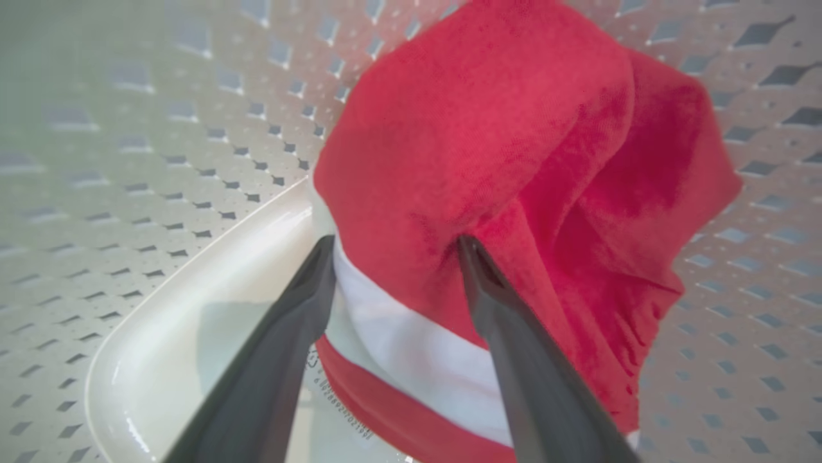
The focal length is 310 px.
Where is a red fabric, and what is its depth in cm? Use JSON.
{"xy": [526, 139], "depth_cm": 8.8}
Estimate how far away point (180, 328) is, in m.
0.149
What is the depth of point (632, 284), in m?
0.116
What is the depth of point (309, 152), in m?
0.123
